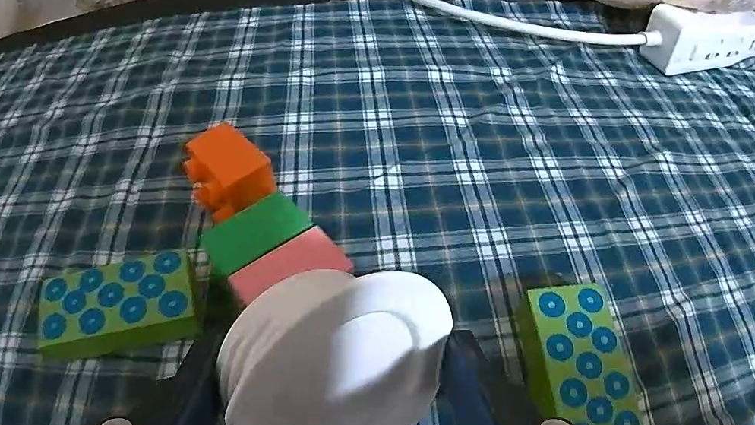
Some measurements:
(1) Toward the green block at (257, 233): does the white dish at (333, 385) go closer to the camera or farther from the camera?
(A) farther
(B) closer
Solution: A
(2) If we moved the green block at (257, 233) instead of the camera, which way sideways would it need to go to be horizontally centred in the photo?
(A) right
(B) left
Solution: A
(3) To get the white dish at (333, 385) over to the orange block at (230, 172), would it have to move closer to the camera or farther from the camera?
(A) farther
(B) closer
Solution: A
(4) To get the white dish at (333, 385) to the green block at (257, 233), which way does it have to go in the frame: down or up?
(A) down
(B) up
Solution: B
